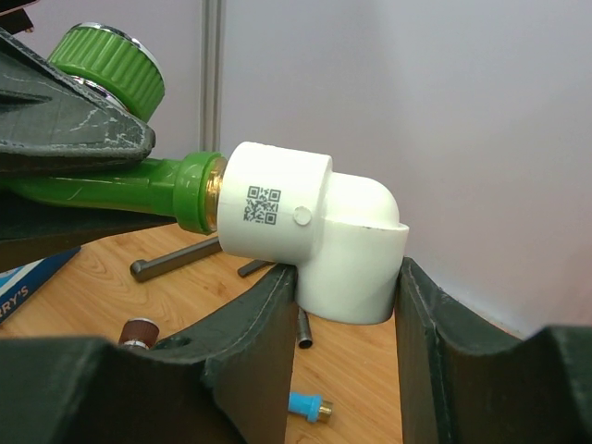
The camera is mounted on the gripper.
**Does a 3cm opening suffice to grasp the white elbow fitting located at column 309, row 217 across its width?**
No.

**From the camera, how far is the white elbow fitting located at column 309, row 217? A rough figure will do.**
Around 11cm.

